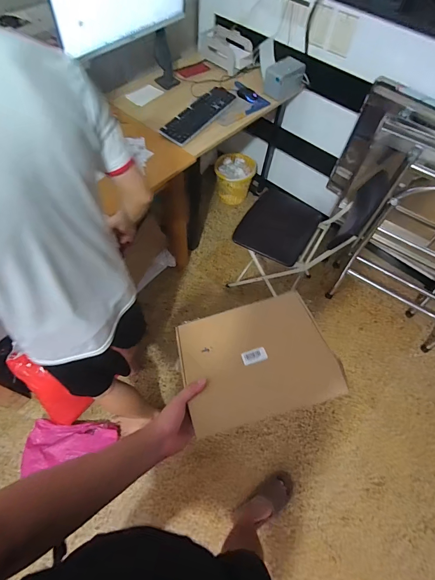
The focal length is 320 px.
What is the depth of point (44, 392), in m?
1.290
